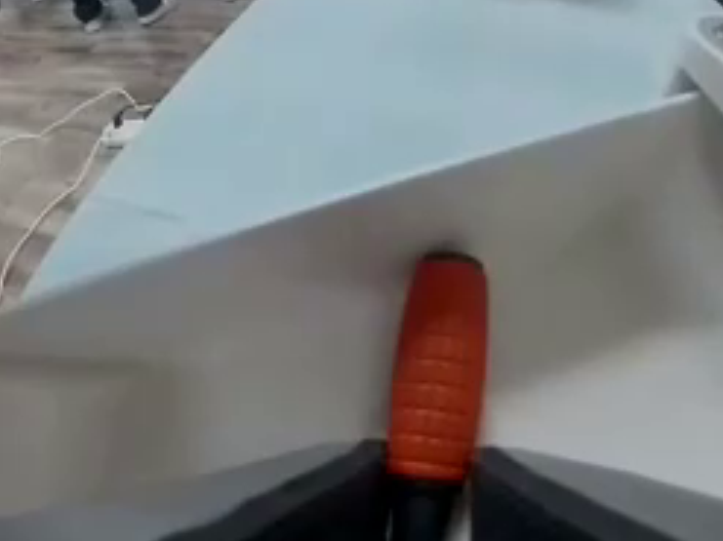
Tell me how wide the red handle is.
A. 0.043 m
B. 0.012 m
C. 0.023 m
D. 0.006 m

C. 0.023 m

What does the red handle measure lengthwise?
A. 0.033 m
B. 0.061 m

B. 0.061 m

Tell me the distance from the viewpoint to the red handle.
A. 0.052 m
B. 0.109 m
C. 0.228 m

B. 0.109 m

